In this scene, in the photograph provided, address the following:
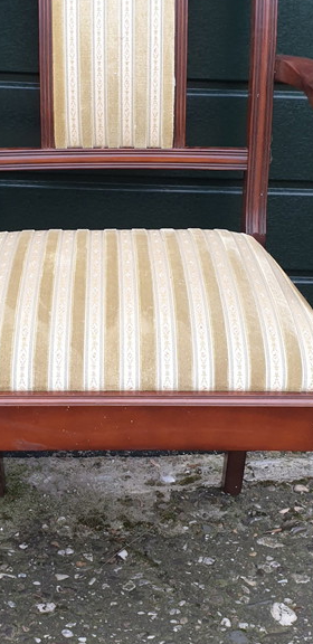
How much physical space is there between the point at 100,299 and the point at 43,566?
0.68 meters

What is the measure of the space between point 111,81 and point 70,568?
865 mm

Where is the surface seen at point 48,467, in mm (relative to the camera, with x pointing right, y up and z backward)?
(-232, -312, -2007)

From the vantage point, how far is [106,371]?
3.77ft

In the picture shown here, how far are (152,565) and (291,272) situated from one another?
0.69 m

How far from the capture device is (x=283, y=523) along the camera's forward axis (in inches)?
72.6

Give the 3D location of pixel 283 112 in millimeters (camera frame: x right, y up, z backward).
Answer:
(253, 419, -1868)

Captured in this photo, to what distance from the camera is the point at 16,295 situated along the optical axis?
4.03 ft

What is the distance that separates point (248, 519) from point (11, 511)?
18.3 inches

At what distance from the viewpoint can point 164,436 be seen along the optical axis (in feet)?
3.90

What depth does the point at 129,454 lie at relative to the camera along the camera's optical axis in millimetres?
2063

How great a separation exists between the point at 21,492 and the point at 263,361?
0.91 metres

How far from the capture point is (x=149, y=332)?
1171mm

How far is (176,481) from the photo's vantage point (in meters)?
1.97

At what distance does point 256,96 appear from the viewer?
1567mm

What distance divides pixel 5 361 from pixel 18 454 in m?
0.95

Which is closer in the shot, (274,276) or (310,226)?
(274,276)

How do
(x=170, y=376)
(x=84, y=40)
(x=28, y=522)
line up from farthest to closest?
(x=28, y=522)
(x=84, y=40)
(x=170, y=376)

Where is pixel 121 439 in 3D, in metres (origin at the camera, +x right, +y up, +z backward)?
(-0.04, -0.15, -1.19)

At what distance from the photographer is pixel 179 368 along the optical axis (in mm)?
1155

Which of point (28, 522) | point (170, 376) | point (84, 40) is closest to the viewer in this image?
point (170, 376)

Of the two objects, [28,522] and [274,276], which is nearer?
[274,276]

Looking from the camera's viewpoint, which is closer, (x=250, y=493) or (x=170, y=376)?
(x=170, y=376)
